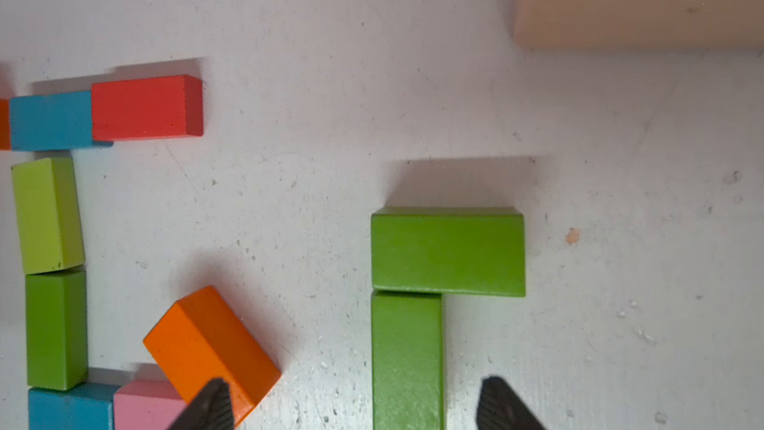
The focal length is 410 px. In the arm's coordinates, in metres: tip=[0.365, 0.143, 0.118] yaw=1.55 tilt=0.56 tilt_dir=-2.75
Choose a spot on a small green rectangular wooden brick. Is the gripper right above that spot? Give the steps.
Small green rectangular wooden brick: at (406, 314)
Where the gripper would land: (407, 305)
Offset right in the image ≈ 0.000 m
Offset up in the image ≈ -0.004 m
Image right, in the arm's axes = (cos(yaw), sin(yaw)) = (cos(1.55), sin(1.55)) = (0.021, 1.000)
Image up, in the arm's axes = (-sin(yaw), cos(yaw)) = (-1.000, 0.021)
Move = offset right × image right + offset up × image up = 0.000 × (0.021, 1.000) + (-0.004) × (-1.000, 0.021) = (0.004, 0.000) m
Target = tip + move = (0.365, 0.143) + (0.004, 0.000) = (0.369, 0.143) m
Distance to move = √(0.004² + 0.000²) = 0.004 m
Lined up (within 0.02 m)? 0.004 < 0.02, so yes
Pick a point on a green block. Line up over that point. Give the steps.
Green block: at (438, 250)
Where the gripper would land: (407, 305)
Offset right in the image ≈ 0.014 m
Offset up in the image ≈ 0.022 m
Image right, in the arm's axes = (cos(yaw), sin(yaw)) = (cos(1.55), sin(1.55)) = (0.021, 1.000)
Image up, in the arm's axes = (-sin(yaw), cos(yaw)) = (-1.000, 0.021)
Move = offset right × image right + offset up × image up = 0.014 × (0.021, 1.000) + 0.022 × (-1.000, 0.021) = (-0.022, 0.014) m
Target = tip + move = (0.365, 0.143) + (-0.022, 0.014) = (0.343, 0.157) m
Distance to move = √((-0.022)² + 0.014²) = 0.026 m
Lined up to begin with (within 0.02 m)? 0.026 ≥ 0.02, so no
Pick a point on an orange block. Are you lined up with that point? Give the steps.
Orange block: at (201, 345)
Where the gripper would land: (407, 305)
Offset right in the image ≈ -0.097 m
Offset up in the image ≈ -0.025 m
Image right, in the arm's axes = (cos(yaw), sin(yaw)) = (cos(1.55), sin(1.55)) = (0.021, 1.000)
Image up, in the arm's axes = (-sin(yaw), cos(yaw)) = (-1.000, 0.021)
Move = offset right × image right + offset up × image up = -0.097 × (0.021, 1.000) + (-0.025) × (-1.000, 0.021) = (0.023, -0.098) m
Target = tip + move = (0.365, 0.143) + (0.023, -0.098) = (0.388, 0.045) m
Distance to move = √(0.023² + (-0.098)²) = 0.101 m
Lined up (within 0.02 m)? 0.101 ≥ 0.02, so no
